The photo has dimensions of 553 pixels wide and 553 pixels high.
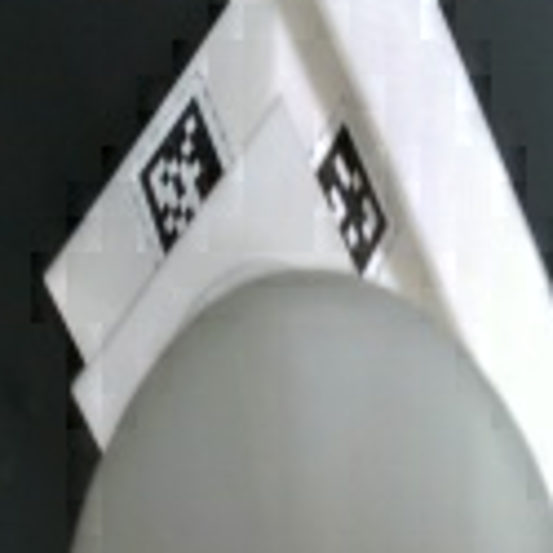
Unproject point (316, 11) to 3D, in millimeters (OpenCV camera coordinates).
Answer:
(10, -39, 187)

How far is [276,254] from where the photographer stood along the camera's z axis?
0.467 feet

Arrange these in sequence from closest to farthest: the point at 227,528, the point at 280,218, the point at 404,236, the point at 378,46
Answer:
the point at 227,528 < the point at 280,218 < the point at 378,46 < the point at 404,236

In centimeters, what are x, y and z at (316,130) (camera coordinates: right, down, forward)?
(1.0, -2.2, 18.9)

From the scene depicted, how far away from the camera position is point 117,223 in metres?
0.191

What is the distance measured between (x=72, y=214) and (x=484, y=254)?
0.371 feet

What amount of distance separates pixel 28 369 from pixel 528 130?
0.150 meters

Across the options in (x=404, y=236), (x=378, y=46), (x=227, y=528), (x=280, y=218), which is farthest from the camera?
(x=404, y=236)

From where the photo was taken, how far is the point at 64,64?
0.645ft

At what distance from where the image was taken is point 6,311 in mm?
203

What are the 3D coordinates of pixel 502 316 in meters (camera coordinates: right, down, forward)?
(0.055, 0.006, 0.178)

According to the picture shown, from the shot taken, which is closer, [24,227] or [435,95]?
[435,95]

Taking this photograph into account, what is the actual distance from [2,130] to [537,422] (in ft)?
0.498

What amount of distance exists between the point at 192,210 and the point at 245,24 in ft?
0.101

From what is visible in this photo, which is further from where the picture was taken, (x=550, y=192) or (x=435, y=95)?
(x=550, y=192)

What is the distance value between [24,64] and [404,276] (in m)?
0.112

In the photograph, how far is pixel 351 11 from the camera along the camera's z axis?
0.556 feet

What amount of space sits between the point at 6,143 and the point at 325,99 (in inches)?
3.60

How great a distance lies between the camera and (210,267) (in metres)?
0.142

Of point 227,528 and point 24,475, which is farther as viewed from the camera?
point 24,475

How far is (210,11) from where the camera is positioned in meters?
0.197

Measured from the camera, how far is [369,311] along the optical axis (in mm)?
76

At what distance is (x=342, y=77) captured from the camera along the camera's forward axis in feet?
0.623
